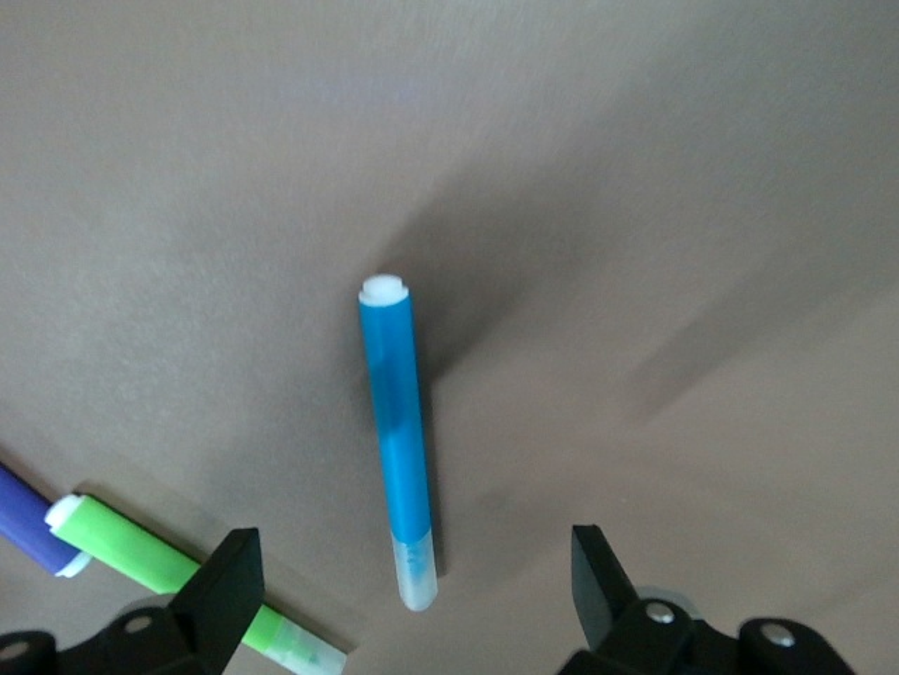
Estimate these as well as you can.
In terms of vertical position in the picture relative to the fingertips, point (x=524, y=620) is further down.
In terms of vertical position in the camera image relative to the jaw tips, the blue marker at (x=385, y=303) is further up.
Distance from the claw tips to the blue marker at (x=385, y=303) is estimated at 7 cm.
